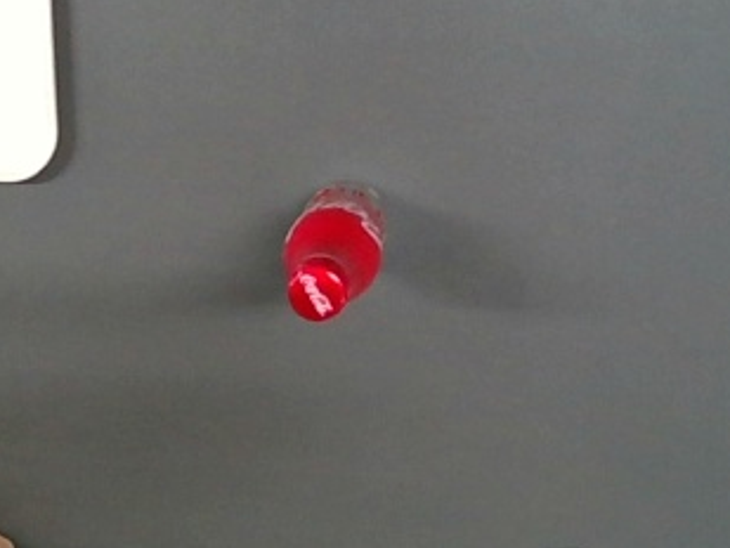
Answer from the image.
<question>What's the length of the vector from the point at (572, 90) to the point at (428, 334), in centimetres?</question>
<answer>About 18.3 cm, straight-line.</answer>
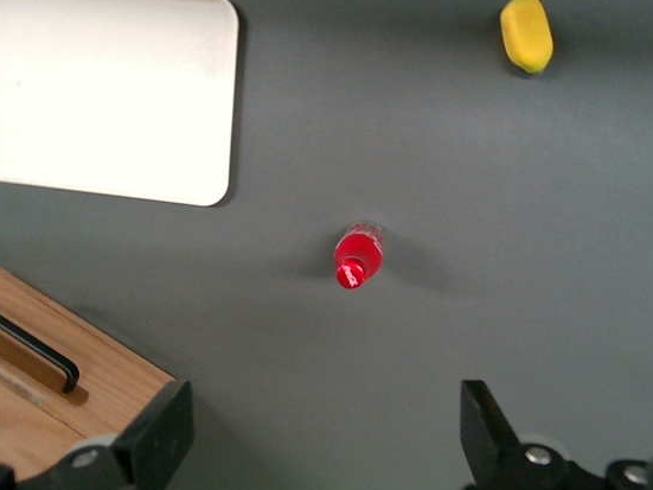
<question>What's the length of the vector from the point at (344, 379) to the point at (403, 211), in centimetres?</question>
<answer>About 25.5 cm, straight-line.</answer>
